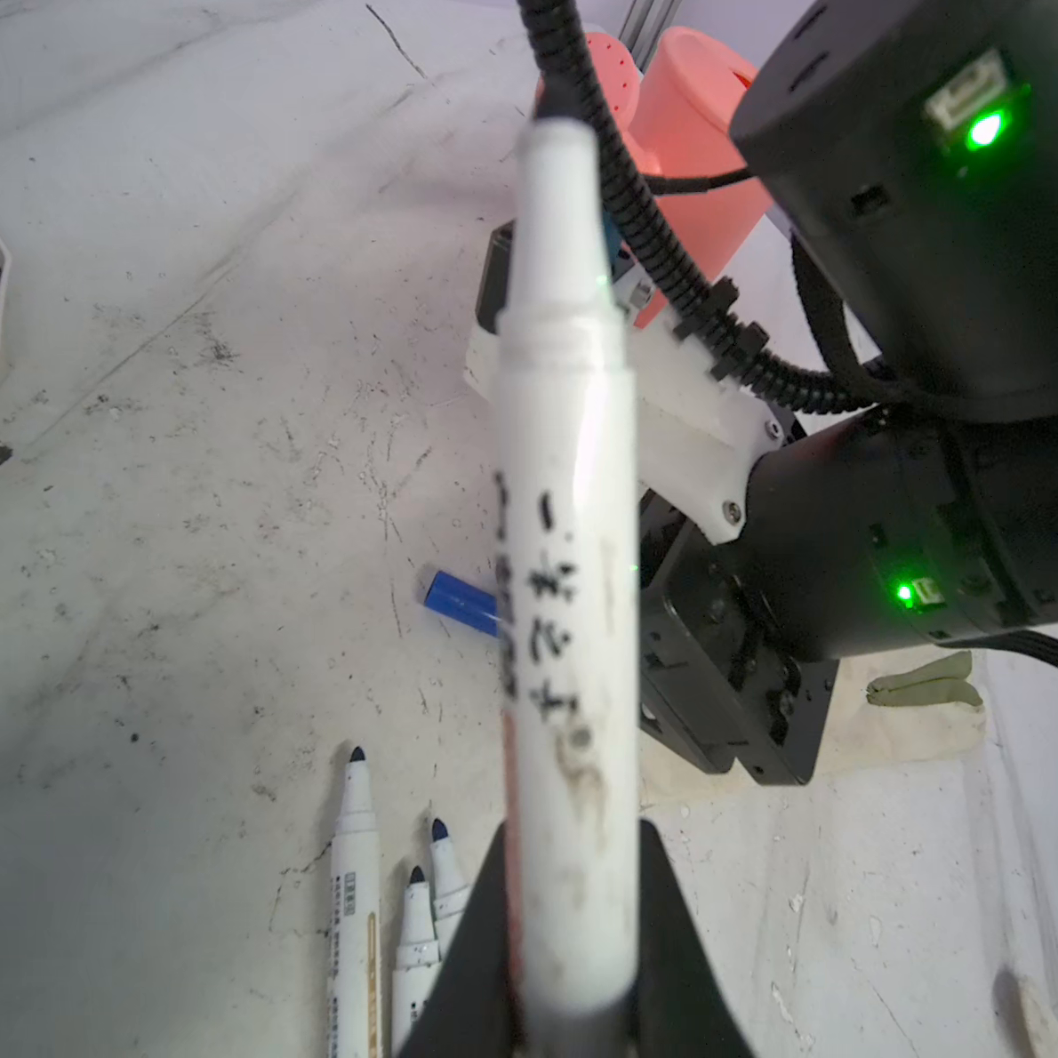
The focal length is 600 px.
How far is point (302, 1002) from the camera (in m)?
0.160
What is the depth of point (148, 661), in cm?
18.1
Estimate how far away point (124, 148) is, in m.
0.267
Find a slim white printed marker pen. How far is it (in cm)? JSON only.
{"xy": [563, 381], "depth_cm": 5.4}
